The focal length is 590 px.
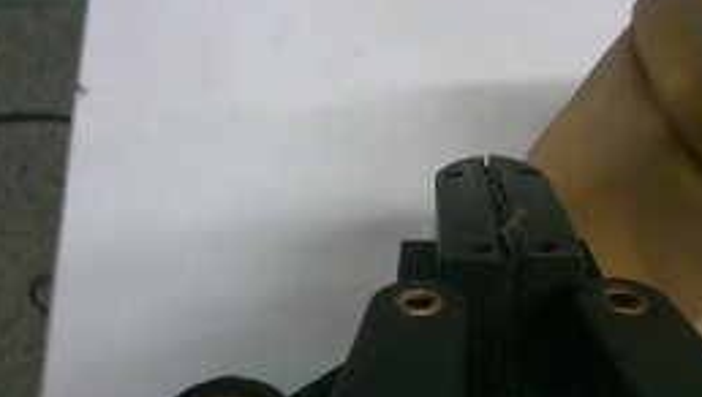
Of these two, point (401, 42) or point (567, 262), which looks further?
point (401, 42)

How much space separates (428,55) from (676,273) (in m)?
0.107

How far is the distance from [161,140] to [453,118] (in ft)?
0.246

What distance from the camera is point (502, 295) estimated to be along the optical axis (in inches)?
2.87

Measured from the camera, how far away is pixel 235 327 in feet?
0.412

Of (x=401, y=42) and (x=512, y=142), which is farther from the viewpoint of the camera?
(x=401, y=42)

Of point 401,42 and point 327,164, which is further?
point 401,42

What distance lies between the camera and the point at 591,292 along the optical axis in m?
0.067

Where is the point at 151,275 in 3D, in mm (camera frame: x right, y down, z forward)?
(-42, 16, 132)

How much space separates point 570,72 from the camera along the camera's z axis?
17.4cm

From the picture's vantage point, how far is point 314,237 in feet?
0.454

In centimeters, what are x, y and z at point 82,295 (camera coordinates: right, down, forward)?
(-5.5, 2.0, 13.1)

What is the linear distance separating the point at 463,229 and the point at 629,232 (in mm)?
31

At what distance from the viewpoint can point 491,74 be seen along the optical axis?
17.1cm

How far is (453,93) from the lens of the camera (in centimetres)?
16.6

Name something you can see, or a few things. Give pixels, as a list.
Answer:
- tan cup [695, 216]

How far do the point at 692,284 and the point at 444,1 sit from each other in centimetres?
13.2

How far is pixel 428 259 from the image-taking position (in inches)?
3.31
